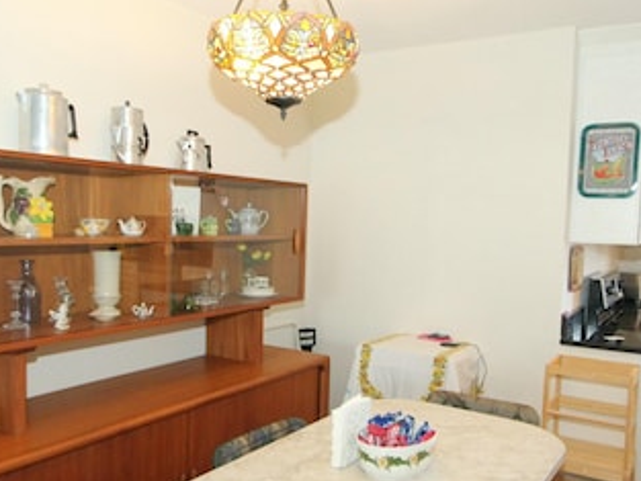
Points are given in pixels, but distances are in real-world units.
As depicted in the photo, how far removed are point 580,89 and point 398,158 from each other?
3.28ft

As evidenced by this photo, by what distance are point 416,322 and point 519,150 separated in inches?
42.8

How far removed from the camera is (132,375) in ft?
8.90

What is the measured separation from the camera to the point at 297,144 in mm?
3790

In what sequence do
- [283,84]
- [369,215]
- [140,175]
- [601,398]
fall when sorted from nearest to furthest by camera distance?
[283,84] → [140,175] → [601,398] → [369,215]

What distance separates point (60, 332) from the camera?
83.2 inches

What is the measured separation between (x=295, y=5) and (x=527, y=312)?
6.17 feet

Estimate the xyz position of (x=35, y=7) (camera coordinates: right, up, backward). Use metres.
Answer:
(-1.07, 0.87, -2.33)

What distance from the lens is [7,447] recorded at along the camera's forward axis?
1860mm

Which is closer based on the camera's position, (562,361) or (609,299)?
(562,361)

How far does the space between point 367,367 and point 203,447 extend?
1019mm

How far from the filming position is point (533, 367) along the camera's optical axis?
3.14m

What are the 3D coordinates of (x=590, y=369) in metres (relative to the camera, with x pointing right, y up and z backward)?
(1.29, -0.62, -2.90)

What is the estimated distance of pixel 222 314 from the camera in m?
2.80

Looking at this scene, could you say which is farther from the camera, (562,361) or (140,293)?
(562,361)

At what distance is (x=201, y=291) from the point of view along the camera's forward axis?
2.84 meters

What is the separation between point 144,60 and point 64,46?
413mm

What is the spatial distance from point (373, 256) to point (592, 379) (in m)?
1.38

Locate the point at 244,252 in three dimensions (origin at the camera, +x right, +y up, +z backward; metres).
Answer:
(-0.39, -0.07, -3.13)

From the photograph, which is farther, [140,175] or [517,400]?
[517,400]

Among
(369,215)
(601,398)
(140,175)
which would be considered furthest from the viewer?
(369,215)

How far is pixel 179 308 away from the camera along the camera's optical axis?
2.65 meters

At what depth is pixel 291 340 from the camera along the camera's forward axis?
148 inches
